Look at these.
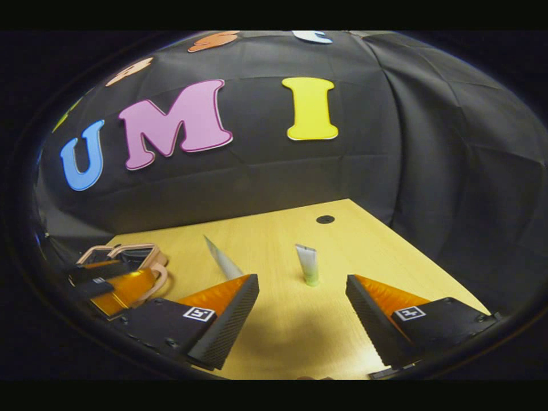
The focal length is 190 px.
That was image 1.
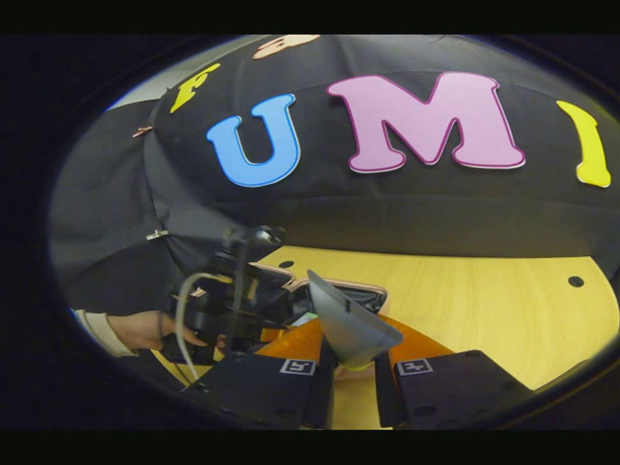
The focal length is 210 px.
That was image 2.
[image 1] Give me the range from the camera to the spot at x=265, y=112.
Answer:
Approximately 18.9 inches.
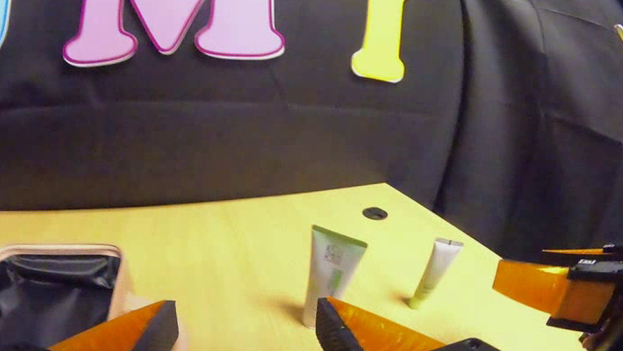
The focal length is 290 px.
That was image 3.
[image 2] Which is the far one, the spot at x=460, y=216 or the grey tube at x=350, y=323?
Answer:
The spot at x=460, y=216 is further away.
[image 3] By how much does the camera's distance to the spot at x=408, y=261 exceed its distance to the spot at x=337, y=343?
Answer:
14.0 inches farther.
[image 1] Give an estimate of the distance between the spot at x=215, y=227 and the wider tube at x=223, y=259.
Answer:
Looks like 12.6 inches.
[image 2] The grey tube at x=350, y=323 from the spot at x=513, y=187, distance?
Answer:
18.3 inches or so.
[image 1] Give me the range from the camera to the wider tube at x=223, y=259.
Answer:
The depth is 12.3 inches.
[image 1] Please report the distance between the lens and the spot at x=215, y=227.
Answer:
Depth: 24.0 inches.
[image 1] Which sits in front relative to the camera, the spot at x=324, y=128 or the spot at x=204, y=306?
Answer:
Should be the spot at x=204, y=306.
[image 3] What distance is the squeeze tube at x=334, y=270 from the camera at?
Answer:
10.6 inches from the camera.
